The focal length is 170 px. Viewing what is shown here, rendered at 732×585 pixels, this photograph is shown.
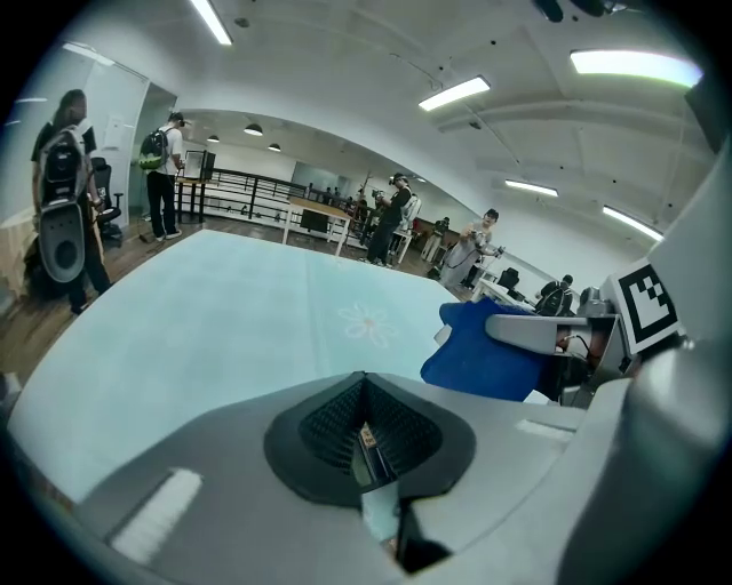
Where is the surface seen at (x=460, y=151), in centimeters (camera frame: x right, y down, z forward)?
(245.8, -351.0, 336.9)

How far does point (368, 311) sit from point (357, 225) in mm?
4526

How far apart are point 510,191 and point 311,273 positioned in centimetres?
603.1

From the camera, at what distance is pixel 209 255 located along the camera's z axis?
0.38 m

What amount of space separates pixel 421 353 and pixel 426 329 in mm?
114

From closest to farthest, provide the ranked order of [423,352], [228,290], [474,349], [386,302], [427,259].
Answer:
1. [474,349]
2. [228,290]
3. [423,352]
4. [386,302]
5. [427,259]

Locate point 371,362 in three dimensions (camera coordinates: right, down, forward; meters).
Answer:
(0.013, 0.134, 0.293)

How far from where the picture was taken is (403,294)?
0.63 m

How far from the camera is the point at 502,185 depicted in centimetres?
380.4

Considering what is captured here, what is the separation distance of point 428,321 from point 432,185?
4.66 metres

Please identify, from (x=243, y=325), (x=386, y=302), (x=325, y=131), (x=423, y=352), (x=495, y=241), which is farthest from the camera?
(x=495, y=241)

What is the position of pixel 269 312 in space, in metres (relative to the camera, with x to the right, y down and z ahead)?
(-0.184, 0.047, 0.308)

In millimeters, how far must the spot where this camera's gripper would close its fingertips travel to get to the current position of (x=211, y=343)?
253

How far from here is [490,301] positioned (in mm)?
165

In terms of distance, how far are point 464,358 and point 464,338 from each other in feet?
0.07

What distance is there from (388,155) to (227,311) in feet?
13.61

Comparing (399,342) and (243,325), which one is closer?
(243,325)

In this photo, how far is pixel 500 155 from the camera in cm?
270.7

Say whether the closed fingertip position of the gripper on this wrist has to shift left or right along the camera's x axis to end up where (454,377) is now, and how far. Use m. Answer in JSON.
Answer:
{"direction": "right", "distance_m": 0.092}

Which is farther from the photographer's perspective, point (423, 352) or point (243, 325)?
point (423, 352)

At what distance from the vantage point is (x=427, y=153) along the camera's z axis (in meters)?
3.29

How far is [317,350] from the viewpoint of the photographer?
276 millimetres

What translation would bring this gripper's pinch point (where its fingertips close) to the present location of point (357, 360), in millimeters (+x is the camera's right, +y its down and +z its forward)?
(-20, 73, 178)

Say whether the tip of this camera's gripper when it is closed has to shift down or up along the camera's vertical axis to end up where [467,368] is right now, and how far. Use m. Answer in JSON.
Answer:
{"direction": "down", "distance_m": 0.034}

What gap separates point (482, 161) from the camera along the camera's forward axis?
3351 mm

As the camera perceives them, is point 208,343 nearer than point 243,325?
Yes

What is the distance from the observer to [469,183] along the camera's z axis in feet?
12.87
